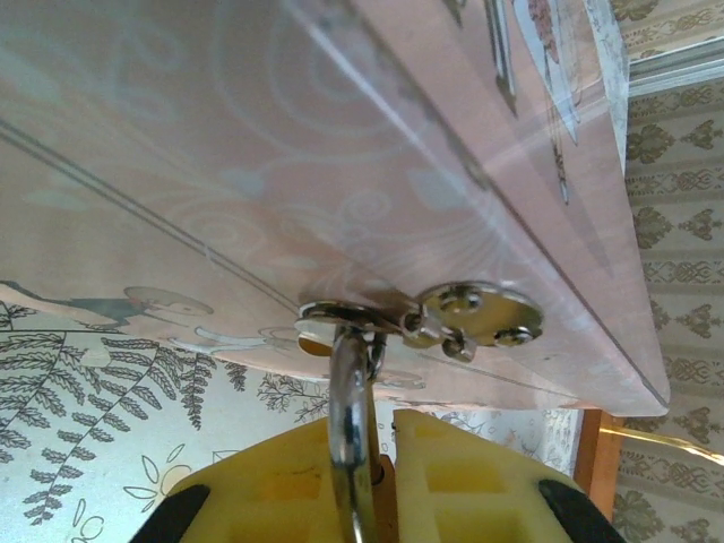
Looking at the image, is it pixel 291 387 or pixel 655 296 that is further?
pixel 655 296

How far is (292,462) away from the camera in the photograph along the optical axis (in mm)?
71

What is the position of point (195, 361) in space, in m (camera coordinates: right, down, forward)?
(-0.057, 0.030, 0.145)

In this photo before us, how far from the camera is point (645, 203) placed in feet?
2.27

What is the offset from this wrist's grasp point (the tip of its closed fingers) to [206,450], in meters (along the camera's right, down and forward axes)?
(-0.056, 0.026, 0.054)

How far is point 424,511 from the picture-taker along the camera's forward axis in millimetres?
57

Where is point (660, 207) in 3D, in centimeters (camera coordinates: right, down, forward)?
(45.6, -10.0, 67.6)

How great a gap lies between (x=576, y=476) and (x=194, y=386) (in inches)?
18.17

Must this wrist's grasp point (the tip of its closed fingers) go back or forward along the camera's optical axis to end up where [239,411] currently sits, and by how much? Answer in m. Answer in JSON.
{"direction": "forward", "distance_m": 0.064}

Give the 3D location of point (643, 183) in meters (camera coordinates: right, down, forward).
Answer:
(0.444, -0.142, 0.699)

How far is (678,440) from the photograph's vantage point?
0.49m

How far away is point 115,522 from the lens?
12.7 cm

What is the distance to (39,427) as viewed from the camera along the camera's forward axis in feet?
0.37

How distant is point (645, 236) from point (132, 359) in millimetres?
751

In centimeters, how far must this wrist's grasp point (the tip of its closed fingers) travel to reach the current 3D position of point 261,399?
8.3

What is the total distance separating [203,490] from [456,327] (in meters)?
0.04

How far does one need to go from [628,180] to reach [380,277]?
79.4 cm

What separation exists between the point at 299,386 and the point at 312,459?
0.11 m

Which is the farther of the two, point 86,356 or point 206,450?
point 206,450

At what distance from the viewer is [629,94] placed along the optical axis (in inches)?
28.99

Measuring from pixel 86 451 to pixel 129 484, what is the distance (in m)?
0.02

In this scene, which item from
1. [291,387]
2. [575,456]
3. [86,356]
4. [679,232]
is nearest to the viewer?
[86,356]

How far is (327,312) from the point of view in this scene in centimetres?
7.2

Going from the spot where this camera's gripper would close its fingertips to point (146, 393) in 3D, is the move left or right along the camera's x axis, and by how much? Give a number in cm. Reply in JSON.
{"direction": "left", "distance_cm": 6.9}

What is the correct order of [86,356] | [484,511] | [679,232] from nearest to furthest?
[484,511] < [86,356] < [679,232]

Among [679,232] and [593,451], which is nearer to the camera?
[593,451]

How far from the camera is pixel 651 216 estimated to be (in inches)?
26.81
